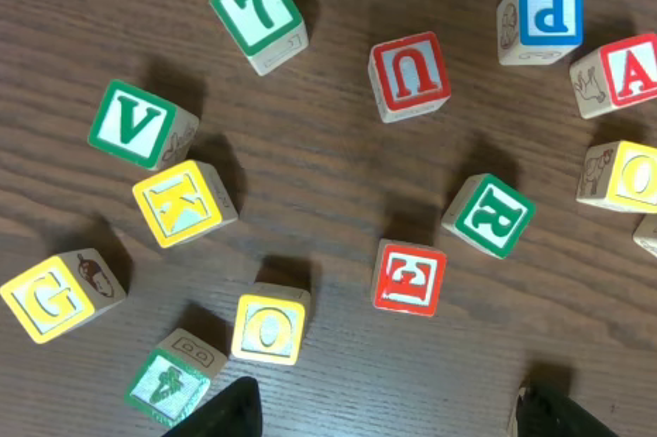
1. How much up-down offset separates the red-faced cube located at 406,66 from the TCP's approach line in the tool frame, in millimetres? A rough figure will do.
Looks like 53 millimeters up.
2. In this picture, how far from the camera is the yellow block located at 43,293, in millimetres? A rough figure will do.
Depth: 196 millimeters.
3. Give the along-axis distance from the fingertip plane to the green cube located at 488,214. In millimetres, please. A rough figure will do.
Around 124 millimeters forward.
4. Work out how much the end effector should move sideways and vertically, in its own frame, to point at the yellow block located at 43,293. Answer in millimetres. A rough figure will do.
The gripper should go 148 millimeters left and 34 millimeters down.
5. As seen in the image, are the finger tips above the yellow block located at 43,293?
No.
